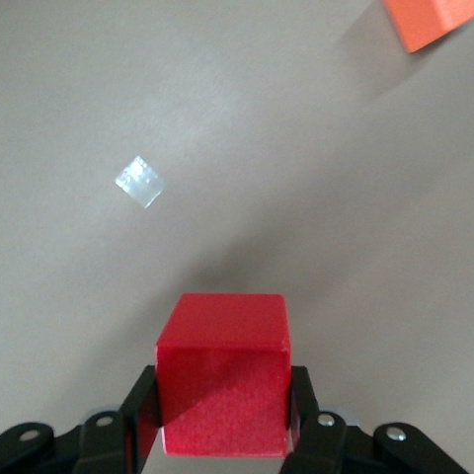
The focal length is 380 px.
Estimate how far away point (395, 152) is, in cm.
29.9
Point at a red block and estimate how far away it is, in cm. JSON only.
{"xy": [222, 348], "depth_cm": 13.7}
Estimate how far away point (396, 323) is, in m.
0.324
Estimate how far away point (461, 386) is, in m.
0.344
